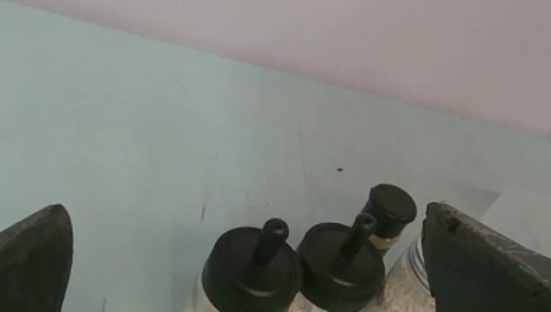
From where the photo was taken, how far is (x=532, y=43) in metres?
0.774

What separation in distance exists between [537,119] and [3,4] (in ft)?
2.360

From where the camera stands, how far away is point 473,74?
801 millimetres

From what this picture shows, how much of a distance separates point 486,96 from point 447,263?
2.444 ft

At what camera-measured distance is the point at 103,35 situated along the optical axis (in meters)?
0.692

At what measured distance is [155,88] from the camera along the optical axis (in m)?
0.657

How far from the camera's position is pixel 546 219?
0.683m

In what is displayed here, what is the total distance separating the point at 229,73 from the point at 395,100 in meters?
0.235

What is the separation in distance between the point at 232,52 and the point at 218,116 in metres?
0.130

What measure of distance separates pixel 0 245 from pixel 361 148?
0.615 meters

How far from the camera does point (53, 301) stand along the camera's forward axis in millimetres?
133

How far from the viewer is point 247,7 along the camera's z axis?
712 millimetres

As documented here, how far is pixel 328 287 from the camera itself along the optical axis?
0.397 m

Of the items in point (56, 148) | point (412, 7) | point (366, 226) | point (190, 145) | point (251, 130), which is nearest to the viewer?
point (366, 226)

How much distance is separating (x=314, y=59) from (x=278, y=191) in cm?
23.4

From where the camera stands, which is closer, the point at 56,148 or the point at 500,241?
the point at 500,241

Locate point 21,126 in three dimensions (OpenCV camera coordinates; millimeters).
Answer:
(-237, -28, 547)

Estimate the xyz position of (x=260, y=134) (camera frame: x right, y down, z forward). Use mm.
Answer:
(-18, -24, 660)

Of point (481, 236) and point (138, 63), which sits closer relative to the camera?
point (481, 236)

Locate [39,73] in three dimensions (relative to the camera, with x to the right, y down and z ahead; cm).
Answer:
(-24.5, -8.6, 60.9)

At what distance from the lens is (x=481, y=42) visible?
768 mm

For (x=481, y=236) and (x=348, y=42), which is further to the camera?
(x=348, y=42)

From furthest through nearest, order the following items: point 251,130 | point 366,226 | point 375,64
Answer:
point 375,64 → point 251,130 → point 366,226
